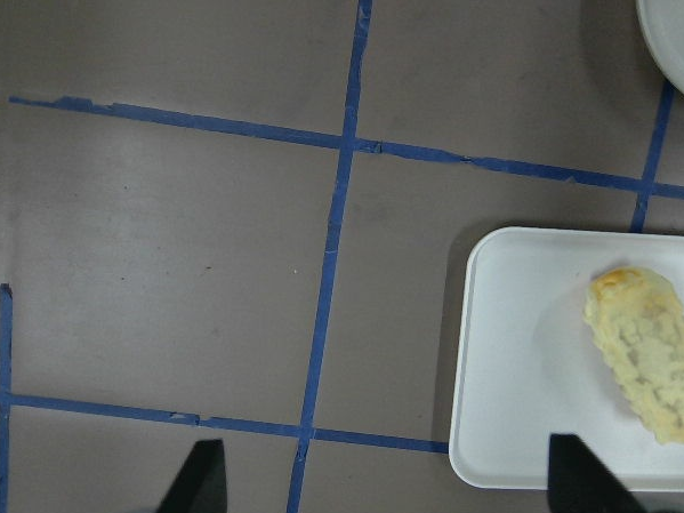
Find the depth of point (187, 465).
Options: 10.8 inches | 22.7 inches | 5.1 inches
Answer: 5.1 inches
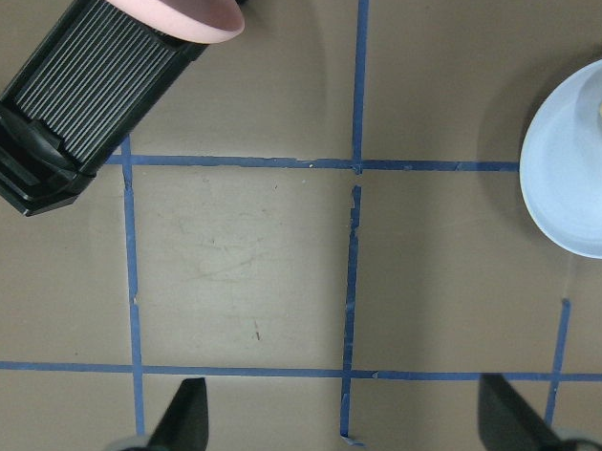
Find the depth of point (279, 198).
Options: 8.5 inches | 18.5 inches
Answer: 18.5 inches
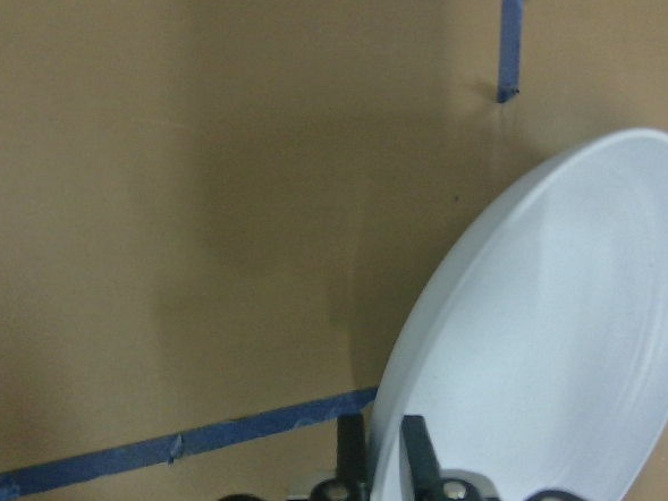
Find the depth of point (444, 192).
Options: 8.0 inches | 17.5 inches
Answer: 8.0 inches
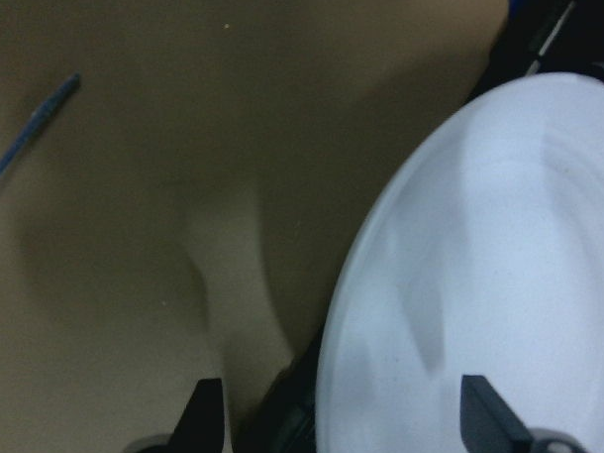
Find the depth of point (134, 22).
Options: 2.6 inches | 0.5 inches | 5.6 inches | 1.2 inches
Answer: 5.6 inches
